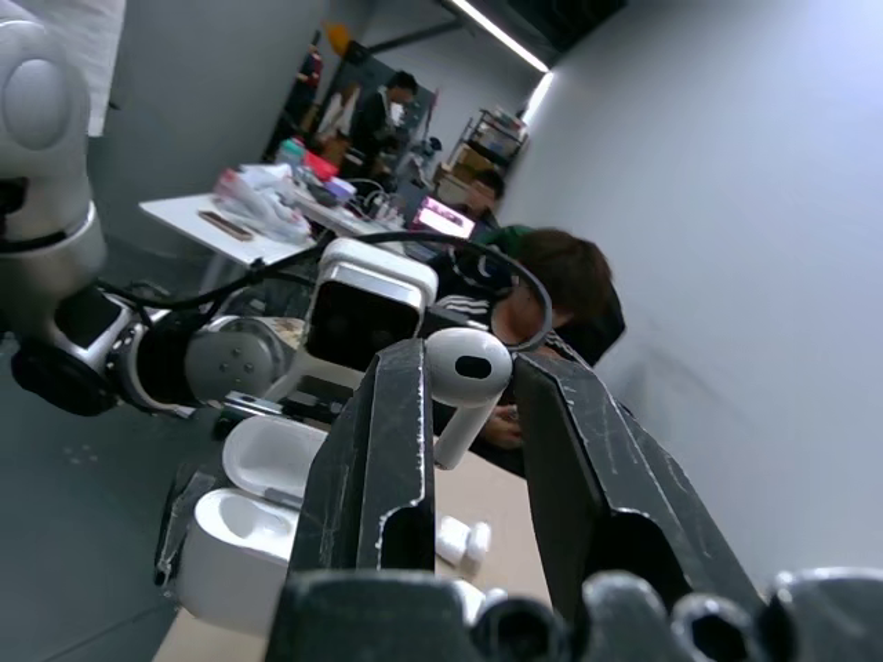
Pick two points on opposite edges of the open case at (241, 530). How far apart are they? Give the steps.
Actual span ≈ 5.2 cm
Opposite edges: (216, 623), (274, 417)
Apparent span = √((274 − 216)² + (623 − 417)²) = 214 px
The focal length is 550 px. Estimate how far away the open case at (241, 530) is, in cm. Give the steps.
Distance = focal length × actual span ÷ apparent span = 550 × 5.2 ÷ 214 = 13.4 cm
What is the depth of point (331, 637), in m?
0.04
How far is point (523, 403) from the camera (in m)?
0.10
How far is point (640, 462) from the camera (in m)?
0.07
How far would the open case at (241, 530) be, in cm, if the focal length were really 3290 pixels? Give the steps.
Distance = focal length × actual span ÷ apparent span = 3290 × 5.2 ÷ 214 = 79.9 cm
